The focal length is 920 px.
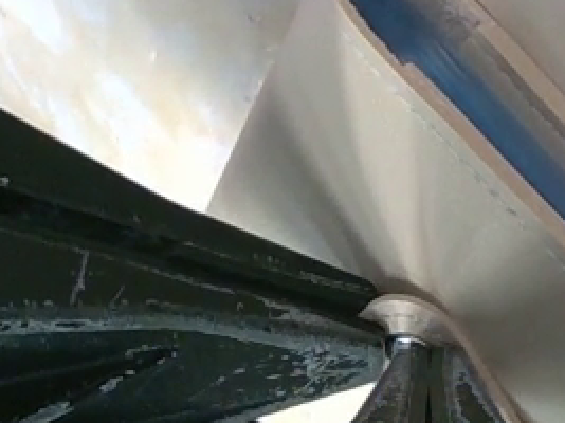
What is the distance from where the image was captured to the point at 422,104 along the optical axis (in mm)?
123

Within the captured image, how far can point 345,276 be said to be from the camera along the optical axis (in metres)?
0.147

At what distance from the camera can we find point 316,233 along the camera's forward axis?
0.525 feet

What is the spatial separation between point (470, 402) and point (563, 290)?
2.0 centimetres

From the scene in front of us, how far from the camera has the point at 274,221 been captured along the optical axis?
0.170 m

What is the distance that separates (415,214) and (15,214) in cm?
5.4

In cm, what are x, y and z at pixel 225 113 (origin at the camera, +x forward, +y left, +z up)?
(18.9, 1.0, 2.0)

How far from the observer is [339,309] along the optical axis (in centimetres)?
14.6

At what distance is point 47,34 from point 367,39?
0.129 meters

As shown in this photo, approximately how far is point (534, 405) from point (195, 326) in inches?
2.02

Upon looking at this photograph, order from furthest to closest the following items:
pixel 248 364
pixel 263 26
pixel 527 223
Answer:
pixel 263 26, pixel 248 364, pixel 527 223

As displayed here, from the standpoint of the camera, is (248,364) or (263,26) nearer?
(248,364)

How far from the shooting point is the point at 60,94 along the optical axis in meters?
0.250

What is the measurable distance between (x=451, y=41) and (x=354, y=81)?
0.016 meters

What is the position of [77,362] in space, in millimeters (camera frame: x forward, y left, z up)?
(131, 27, -21)

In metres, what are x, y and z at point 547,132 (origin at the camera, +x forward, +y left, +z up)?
(0.120, -0.036, 0.011)

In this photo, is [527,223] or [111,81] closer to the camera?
[527,223]

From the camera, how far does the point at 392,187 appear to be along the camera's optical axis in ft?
0.446

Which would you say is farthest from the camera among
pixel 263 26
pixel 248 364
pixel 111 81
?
pixel 111 81

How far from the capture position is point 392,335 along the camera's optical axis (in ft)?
0.478

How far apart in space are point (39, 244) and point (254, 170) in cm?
5.6

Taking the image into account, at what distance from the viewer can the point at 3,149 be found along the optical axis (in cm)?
12.2

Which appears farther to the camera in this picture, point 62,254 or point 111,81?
point 111,81
